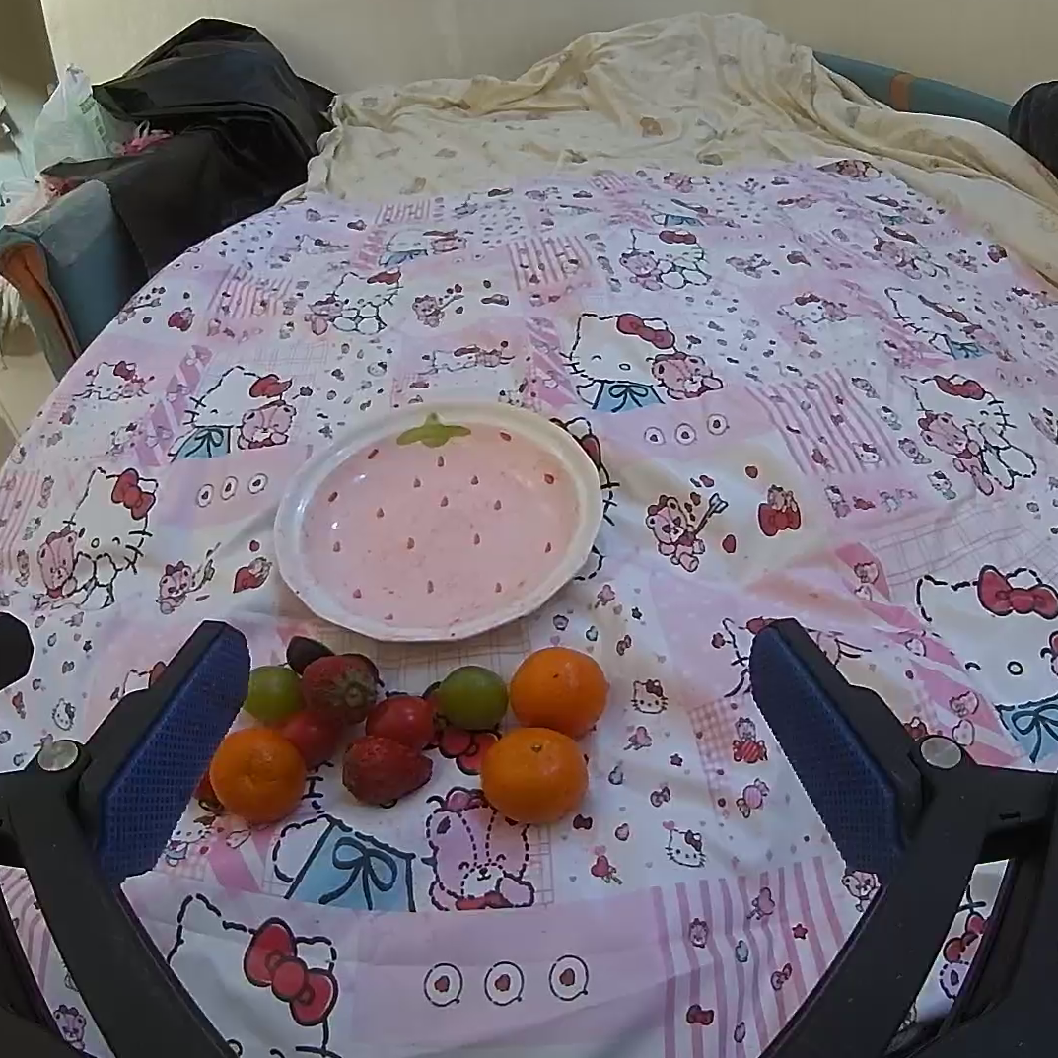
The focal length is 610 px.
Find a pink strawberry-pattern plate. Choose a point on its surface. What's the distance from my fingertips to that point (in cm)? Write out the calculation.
Where the fingertips would meet: at (505, 620), depth ≈ 12.9 cm
Pink strawberry-pattern plate: at (586, 489), depth ≈ 36.6 cm
Ahead = object depth − fingertip depth = 36.6 − 12.9 = 23.7 cm
Right of the fingertips ≈ 5.1 cm
Down from the fingertips ≈ -1.4 cm
Straight-line distance = √(ahead² + right² + down²) = √(23.7² + 5.1² + (-1.4)²) = 24.3 cm
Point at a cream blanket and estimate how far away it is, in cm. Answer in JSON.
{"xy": [673, 93], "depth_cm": 120.2}
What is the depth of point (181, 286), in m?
0.574
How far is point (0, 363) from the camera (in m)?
0.684
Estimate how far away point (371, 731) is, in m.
0.255
